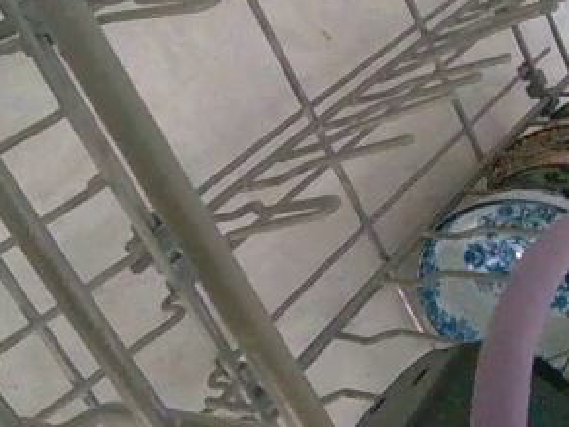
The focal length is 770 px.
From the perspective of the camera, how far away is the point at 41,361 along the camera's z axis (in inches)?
12.24

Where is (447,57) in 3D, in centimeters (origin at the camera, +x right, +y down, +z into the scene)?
(10.0, -9.6, 47.5)

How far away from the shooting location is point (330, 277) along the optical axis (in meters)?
0.408

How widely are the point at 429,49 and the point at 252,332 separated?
0.416 metres

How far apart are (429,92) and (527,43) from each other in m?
0.114

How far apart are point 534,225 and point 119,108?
1.112ft

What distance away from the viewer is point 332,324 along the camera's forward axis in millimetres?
397

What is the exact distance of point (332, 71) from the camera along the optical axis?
439 millimetres

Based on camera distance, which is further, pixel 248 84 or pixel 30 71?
pixel 248 84

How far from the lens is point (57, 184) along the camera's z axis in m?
0.324

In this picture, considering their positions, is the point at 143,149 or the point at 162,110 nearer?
the point at 143,149

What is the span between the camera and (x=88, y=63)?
0.073 meters

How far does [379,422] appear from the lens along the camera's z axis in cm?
20.6

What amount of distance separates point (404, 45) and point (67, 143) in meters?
0.235

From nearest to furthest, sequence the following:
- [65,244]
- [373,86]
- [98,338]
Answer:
[98,338] < [65,244] < [373,86]

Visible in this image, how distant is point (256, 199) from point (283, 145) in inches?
1.46

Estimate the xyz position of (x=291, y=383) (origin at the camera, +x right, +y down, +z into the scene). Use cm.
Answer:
(0.1, 1.8, 8.4)

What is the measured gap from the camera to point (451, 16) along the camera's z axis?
0.494 m

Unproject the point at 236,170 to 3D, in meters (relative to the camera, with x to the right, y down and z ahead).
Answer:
(-0.024, -0.022, 0.387)

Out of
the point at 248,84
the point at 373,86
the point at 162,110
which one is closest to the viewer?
the point at 162,110

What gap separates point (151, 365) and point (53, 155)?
102 mm

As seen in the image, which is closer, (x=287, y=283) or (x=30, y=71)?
(x=30, y=71)

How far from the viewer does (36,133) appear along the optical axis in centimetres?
32.0
